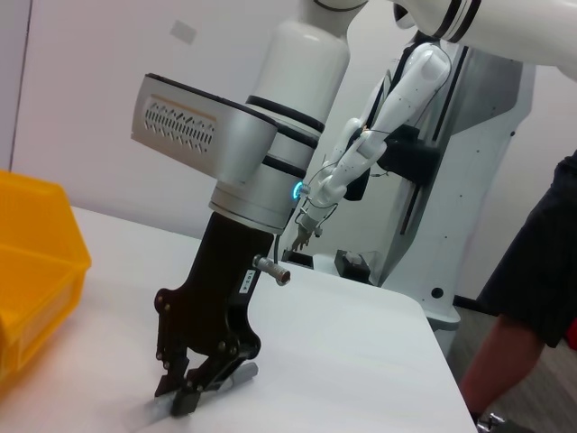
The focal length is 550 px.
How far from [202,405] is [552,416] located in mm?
2216

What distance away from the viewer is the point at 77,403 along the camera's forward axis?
39.3 cm

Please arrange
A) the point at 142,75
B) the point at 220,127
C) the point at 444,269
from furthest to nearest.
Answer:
the point at 444,269, the point at 142,75, the point at 220,127

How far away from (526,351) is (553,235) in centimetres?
32.8

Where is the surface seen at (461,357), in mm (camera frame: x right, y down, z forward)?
(812, 632, 2519)

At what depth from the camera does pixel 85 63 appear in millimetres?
744

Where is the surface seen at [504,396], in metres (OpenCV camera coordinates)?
(0.907, 0.726, 2.269)

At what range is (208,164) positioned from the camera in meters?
0.329

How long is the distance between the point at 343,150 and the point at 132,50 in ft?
4.996

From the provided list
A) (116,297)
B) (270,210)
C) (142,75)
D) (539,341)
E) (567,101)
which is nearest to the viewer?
(270,210)

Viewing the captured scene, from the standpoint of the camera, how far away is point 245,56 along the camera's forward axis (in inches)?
28.83

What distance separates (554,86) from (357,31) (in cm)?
104.7

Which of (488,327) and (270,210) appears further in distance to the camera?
(488,327)

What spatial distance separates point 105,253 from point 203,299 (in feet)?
1.009

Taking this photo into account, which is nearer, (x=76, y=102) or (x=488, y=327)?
(x=76, y=102)

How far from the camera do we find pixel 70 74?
0.749m

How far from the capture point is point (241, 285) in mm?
378

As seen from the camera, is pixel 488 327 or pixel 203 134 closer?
pixel 203 134

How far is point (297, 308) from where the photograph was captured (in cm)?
63.5

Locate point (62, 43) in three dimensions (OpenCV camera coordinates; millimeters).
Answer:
(-292, -233, 738)

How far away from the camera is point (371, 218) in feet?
9.134

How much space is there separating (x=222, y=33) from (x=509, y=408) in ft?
6.609

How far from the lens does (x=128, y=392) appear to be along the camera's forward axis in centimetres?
41.8
